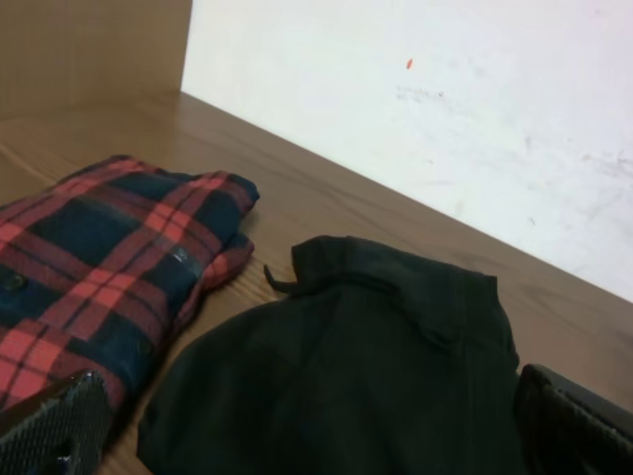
Prompt: Measured against the teal garment located at (354, 380), does the red plaid shirt located at (54, 290) sit left or right in the frame?
Response: left

Prompt: Image-space vertical direction of the red plaid shirt located at (54, 290) relative to the teal garment located at (354, 380): up or down?
Response: up

Prompt: Does moving the gripper forward 0.05 m result in the fingertips stopping short of the red plaid shirt located at (54, 290)? (Y/N)
Response: Y

